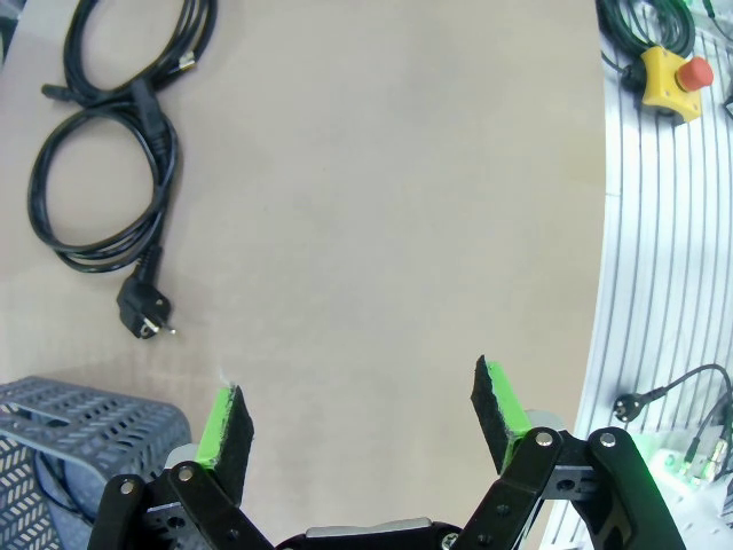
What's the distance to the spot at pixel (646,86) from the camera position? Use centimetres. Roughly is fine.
38cm from the camera.
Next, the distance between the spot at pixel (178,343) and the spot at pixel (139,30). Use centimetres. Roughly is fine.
They're about 27cm apart.
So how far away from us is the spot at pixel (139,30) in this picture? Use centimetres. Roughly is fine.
The camera is 28cm from the spot at pixel (139,30).
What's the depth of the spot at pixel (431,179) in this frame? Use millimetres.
Looks like 283mm.
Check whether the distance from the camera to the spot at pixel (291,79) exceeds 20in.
No.
